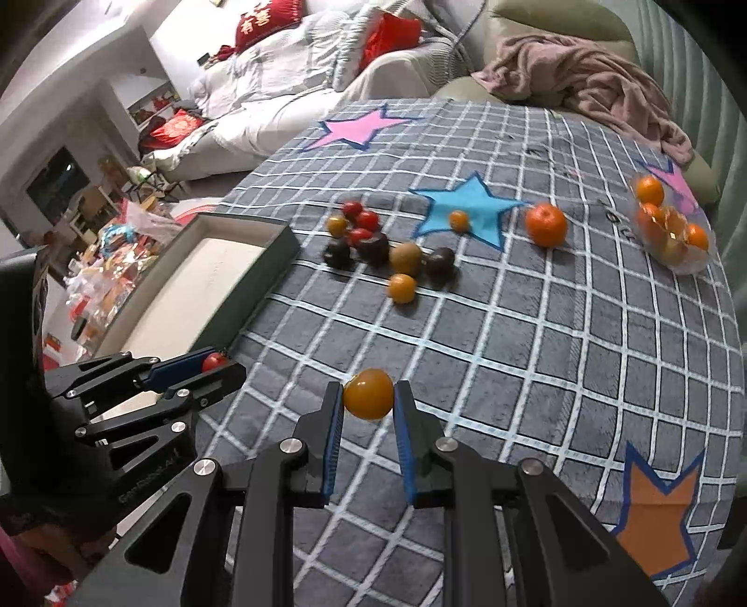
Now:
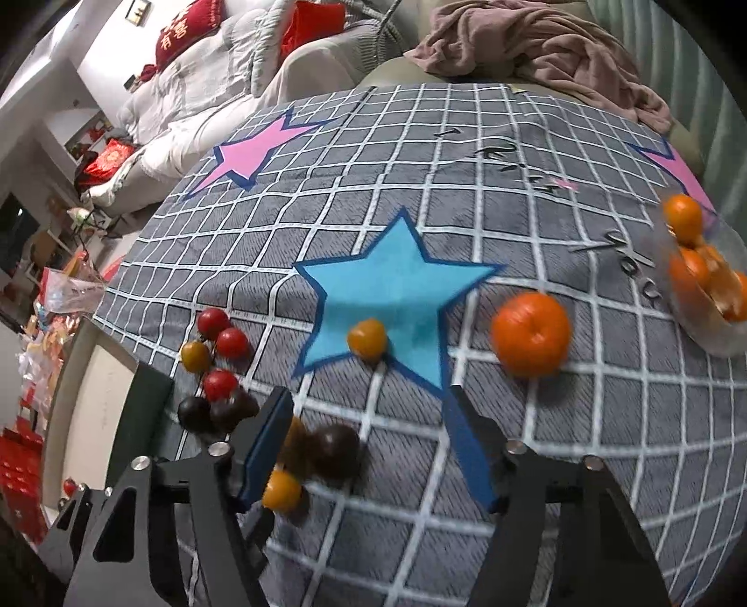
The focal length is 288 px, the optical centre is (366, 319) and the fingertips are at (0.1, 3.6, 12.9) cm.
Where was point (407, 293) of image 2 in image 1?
[480, 205]
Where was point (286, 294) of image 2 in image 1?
[408, 199]
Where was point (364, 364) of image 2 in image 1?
[456, 233]
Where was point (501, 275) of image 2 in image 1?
[531, 204]
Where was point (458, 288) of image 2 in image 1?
[508, 206]
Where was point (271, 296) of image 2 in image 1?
[396, 200]
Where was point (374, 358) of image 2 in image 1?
[462, 231]
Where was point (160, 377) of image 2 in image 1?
[294, 242]
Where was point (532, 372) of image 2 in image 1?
[547, 241]
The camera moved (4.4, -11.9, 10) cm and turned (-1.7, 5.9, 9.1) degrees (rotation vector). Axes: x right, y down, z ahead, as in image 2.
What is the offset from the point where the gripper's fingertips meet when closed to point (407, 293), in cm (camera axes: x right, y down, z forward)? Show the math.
Match in image 1: (480, 205)
Lens distortion: too large to triangulate
Estimated depth ≈ 15.5 cm
Right of the camera = (x - centre x) · depth / focal length = (407 - 366) · 15.5 / 288 = 2.2 cm
Down from the camera = (y - centre y) · depth / focal length = (293 - 319) · 15.5 / 288 = -1.4 cm
From the fingertips = (right, down, depth) - fingertips = (2.2, -1.4, 15.5) - (0.1, 3.6, 12.9) = (2.1, -5.0, 2.6) cm
Between the fingers? no
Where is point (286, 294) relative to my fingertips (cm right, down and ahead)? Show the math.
Match in image 1: (408, 199)
Lens distortion: too large to triangulate
Estimated depth ≈ 17.3 cm
Right of the camera = (x - centre x) · depth / focal length = (286 - 366) · 17.3 / 288 = -4.8 cm
Down from the camera = (y - centre y) · depth / focal length = (294 - 319) · 17.3 / 288 = -1.5 cm
From the fingertips = (right, down, depth) - fingertips = (-4.8, -1.5, 17.3) - (0.1, 3.6, 12.9) = (-4.9, -5.1, 4.4) cm
Between the fingers? no
